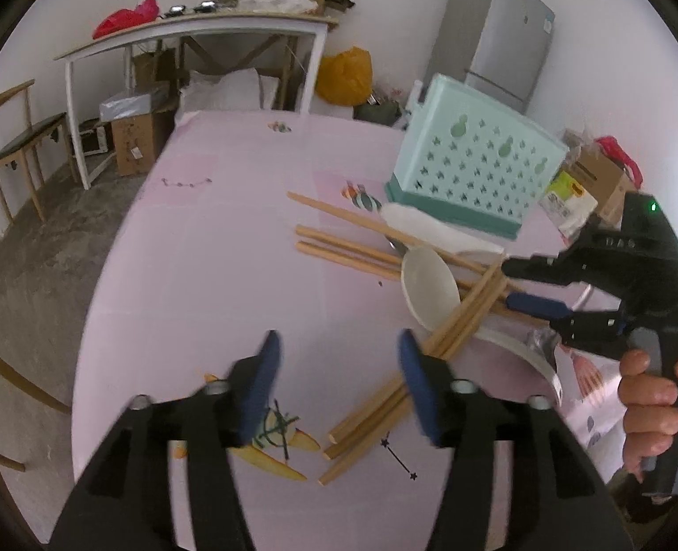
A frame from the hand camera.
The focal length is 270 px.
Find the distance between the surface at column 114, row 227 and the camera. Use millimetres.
761

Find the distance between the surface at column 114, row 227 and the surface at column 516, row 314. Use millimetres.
1178

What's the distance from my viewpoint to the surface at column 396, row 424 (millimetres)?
127

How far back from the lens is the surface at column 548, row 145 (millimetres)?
200

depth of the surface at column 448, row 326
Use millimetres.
156

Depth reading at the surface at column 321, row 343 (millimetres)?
152

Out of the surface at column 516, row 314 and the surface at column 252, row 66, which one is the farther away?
surface at column 252, row 66

